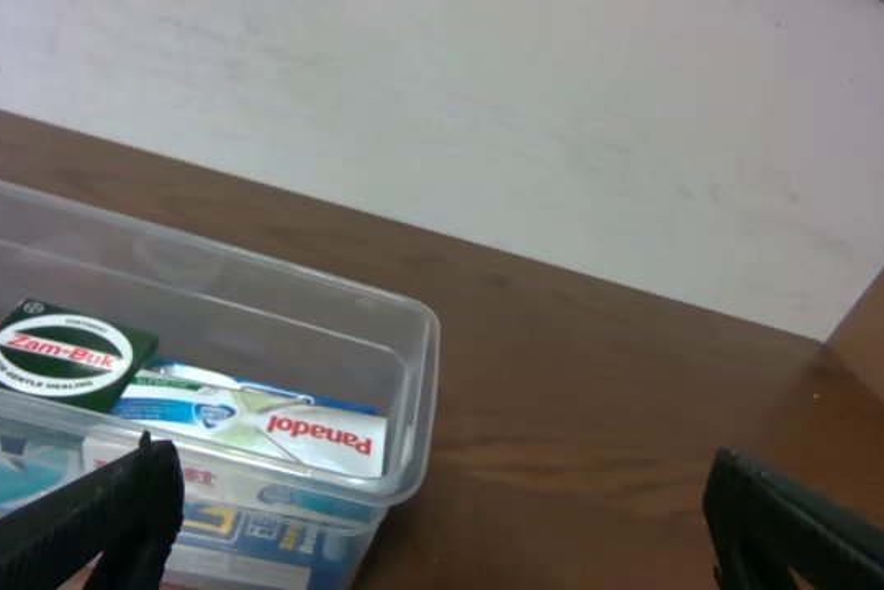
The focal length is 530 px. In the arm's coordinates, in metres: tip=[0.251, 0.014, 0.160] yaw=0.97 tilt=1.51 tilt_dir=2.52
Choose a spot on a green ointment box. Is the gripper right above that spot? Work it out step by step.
Green ointment box: at (59, 354)
Spot straight below the gripper: below the image
Error right in the image ≈ -0.153 m
Error up in the image ≈ 0.126 m
Image right, in the arm's axes = (cos(yaw), sin(yaw)) = (cos(0.97), sin(0.97)) = (0.565, 0.825)
Image up, in the arm's axes = (-sin(yaw), cos(yaw)) = (-0.825, 0.565)
Move = error right * image right + error up * image up = -0.153 * (0.565, 0.825) + 0.126 * (-0.825, 0.565) = (-0.190, -0.055) m
Goal = tip + move = (0.251, 0.014) + (-0.190, -0.055) = (0.061, -0.041) m
Distance to move = sqrt((-0.190)^2 + (-0.055)^2) = 0.198 m
Lined up (within 0.02 m)? 0.198 >= 0.02, so no
